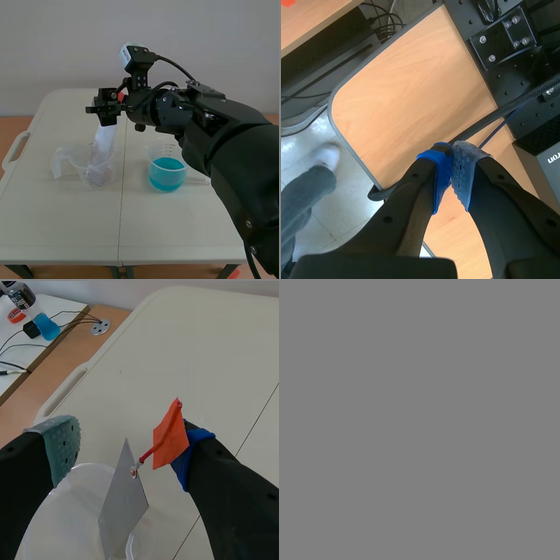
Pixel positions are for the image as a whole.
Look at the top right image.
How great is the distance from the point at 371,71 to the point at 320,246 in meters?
1.146

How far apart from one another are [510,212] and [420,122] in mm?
300

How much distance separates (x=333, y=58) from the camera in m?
0.504

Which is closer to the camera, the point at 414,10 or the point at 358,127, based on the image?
the point at 358,127

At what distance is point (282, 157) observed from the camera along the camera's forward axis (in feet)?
3.444

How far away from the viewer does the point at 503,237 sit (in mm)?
80

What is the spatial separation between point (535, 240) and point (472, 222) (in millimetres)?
386

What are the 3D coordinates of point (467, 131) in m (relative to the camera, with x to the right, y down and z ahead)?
(0.073, -0.012, 0.356)

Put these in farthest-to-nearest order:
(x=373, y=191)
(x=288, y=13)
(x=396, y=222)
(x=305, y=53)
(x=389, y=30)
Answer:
(x=389, y=30) → (x=305, y=53) → (x=373, y=191) → (x=288, y=13) → (x=396, y=222)

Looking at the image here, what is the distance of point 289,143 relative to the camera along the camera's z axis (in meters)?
1.038

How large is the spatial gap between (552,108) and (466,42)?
180 mm

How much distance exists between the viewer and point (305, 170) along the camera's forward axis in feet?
3.522

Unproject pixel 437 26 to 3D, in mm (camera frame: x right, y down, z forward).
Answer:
(24, -166, 335)

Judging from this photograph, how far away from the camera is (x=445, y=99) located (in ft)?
1.188

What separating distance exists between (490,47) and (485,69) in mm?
32

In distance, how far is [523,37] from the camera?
0.996 feet

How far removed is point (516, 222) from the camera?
0.235ft

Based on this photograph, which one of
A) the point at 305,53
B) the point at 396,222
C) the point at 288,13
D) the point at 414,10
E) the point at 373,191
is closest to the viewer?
the point at 396,222

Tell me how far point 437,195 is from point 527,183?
13.99 inches

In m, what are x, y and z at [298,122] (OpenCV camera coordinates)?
(-0.532, -0.073, 1.019)

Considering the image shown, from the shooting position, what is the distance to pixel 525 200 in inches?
2.92

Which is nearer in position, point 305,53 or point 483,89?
point 483,89

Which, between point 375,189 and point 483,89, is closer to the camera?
point 483,89
